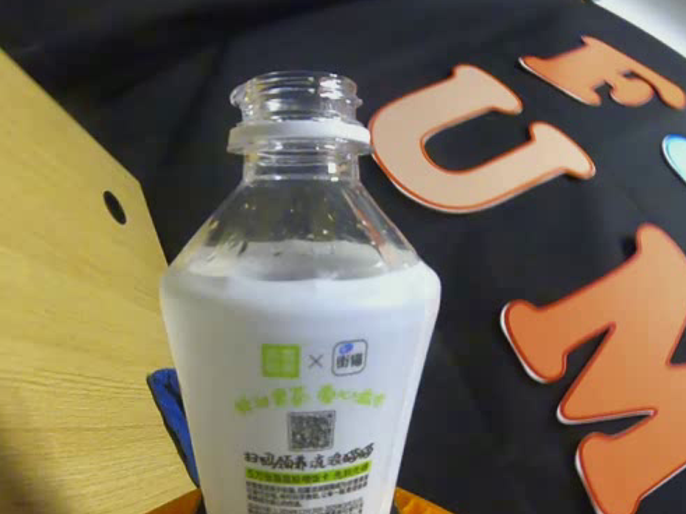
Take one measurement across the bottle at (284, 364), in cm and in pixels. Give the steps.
True size: about 5.0 cm
Endpoints: (170, 340), (414, 393)
Size in the image = sqrt((414 - 170)^2 + (393 - 340)^2) = 250 px
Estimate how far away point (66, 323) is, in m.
0.37
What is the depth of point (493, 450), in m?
0.47
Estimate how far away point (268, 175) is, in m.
0.09
